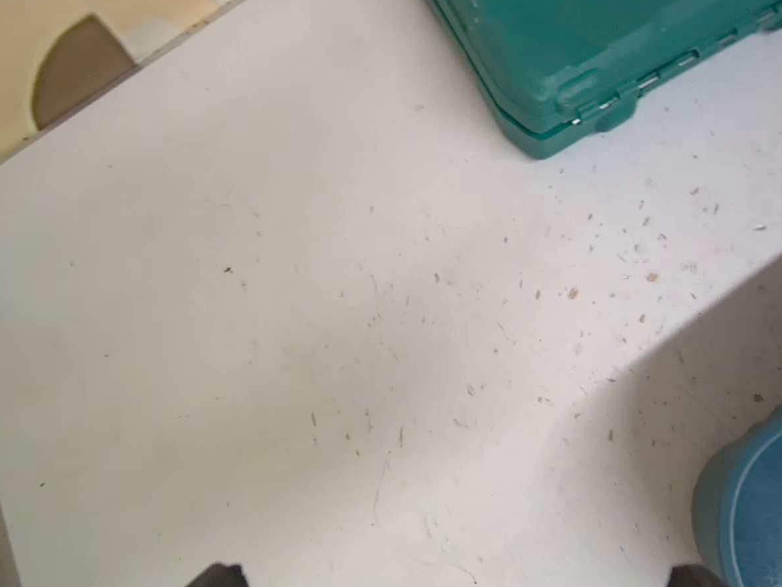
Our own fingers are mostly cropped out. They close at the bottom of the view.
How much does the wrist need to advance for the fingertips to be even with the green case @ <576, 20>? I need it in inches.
Around 8.3 inches

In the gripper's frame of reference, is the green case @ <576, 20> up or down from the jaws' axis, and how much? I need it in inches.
Up 4.7 inches

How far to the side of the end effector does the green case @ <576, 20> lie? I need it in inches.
Right 2.5 inches

